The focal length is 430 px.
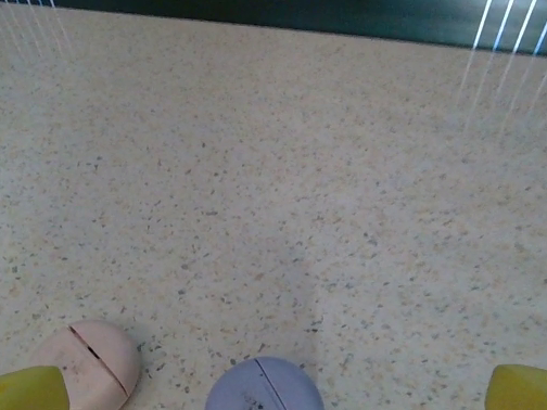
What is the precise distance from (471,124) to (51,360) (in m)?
0.325

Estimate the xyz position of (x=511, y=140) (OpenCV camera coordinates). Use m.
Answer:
(0.178, -0.048, 0.321)

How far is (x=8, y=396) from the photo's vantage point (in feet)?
0.240

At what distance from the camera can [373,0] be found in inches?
17.05

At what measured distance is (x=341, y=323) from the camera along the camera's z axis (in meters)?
0.214

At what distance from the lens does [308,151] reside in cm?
31.7

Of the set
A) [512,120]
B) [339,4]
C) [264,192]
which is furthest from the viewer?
[339,4]

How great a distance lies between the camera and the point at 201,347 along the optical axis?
206 millimetres

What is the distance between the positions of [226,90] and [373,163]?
0.156 m

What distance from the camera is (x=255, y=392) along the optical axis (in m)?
0.169

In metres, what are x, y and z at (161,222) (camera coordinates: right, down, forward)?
(-0.071, 0.011, 0.268)

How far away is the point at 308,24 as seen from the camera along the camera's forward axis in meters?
0.467

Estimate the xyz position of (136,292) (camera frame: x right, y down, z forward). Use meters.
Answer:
(-0.076, 0.048, 0.230)

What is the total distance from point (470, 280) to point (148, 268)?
0.592 feet

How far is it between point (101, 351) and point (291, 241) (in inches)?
4.75

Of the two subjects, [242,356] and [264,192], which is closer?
[242,356]

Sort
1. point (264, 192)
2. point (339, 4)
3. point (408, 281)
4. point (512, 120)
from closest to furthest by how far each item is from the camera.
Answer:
point (408, 281) → point (264, 192) → point (512, 120) → point (339, 4)

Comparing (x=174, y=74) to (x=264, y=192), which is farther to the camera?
(x=174, y=74)

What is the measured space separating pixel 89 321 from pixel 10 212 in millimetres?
131

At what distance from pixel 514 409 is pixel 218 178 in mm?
239

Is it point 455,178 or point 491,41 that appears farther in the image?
point 491,41

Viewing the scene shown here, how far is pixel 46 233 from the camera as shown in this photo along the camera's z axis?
10.38 inches

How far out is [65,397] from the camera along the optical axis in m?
0.092
